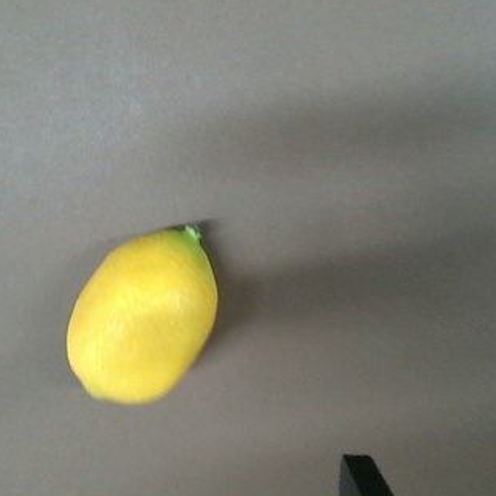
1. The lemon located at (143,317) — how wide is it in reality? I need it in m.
0.061m
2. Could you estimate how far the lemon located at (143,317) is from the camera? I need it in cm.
27.2cm
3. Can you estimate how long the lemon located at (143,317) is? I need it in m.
0.086m
